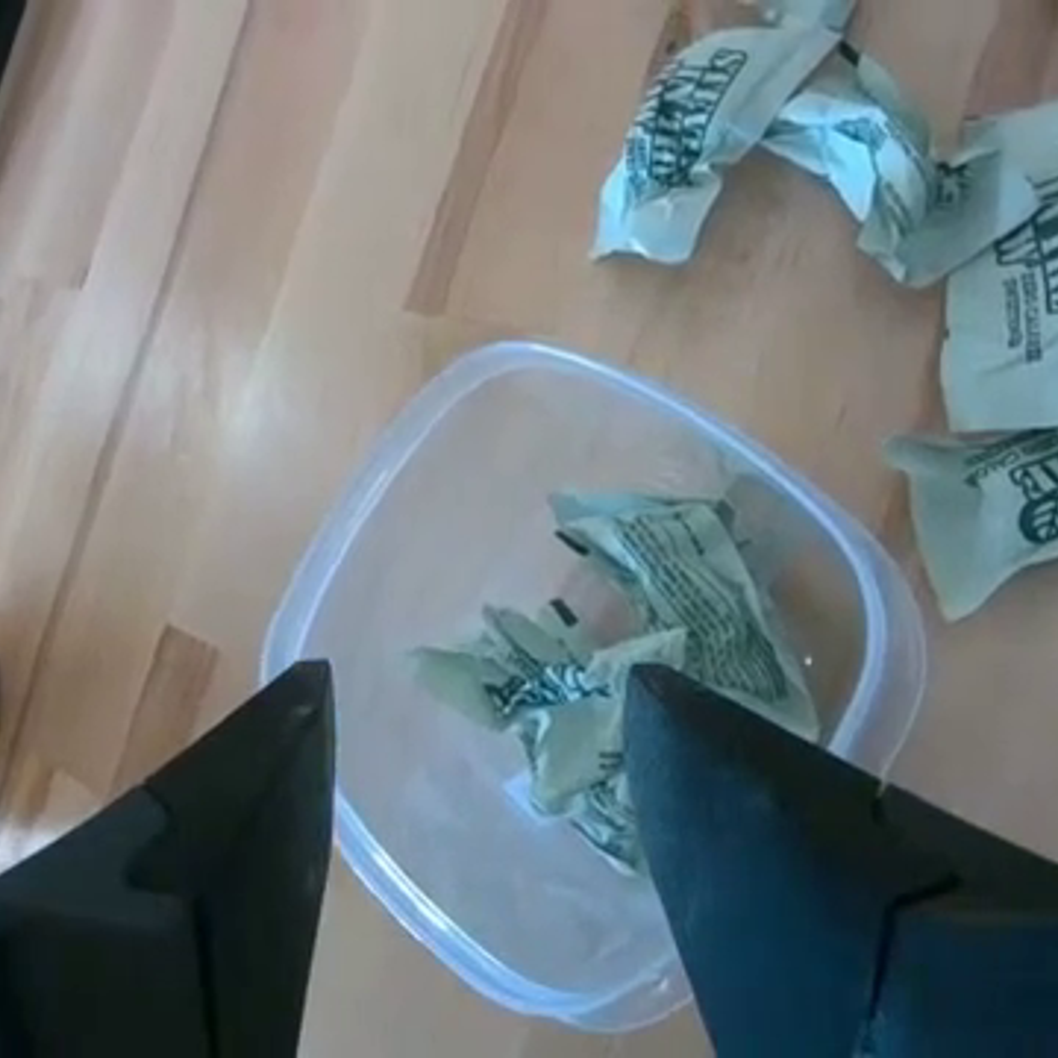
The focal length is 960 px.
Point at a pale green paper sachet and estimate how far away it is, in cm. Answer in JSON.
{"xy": [724, 86], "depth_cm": 17.8}
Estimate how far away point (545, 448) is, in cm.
20.1
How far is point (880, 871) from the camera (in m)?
0.061
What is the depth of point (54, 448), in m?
0.304
